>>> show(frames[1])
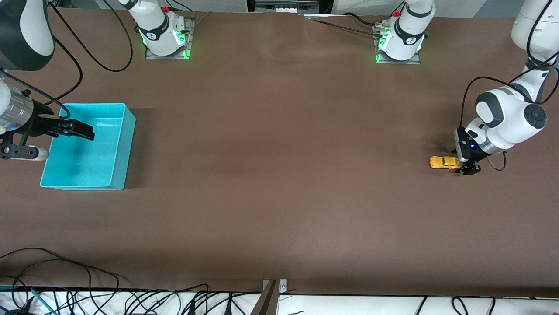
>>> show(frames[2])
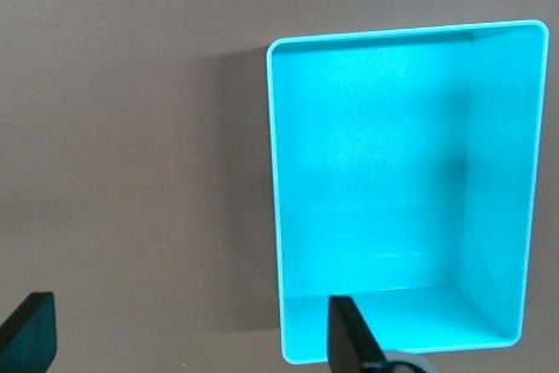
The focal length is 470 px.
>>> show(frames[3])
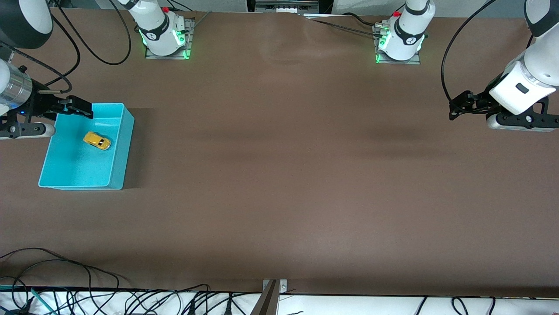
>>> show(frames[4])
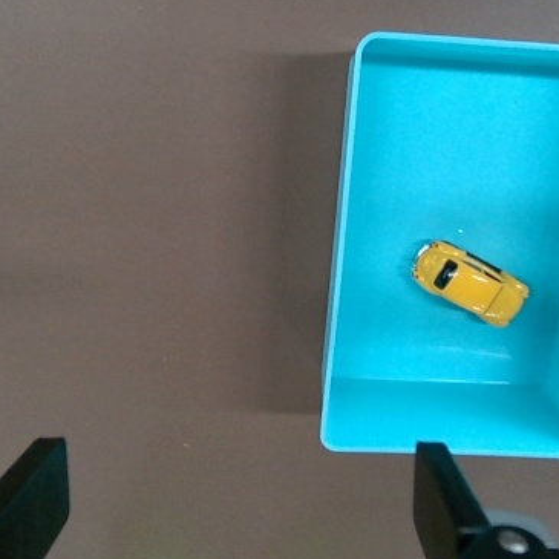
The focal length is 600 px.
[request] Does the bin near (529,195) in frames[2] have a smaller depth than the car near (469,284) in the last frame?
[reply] Yes
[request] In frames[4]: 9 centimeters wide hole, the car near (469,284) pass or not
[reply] Yes
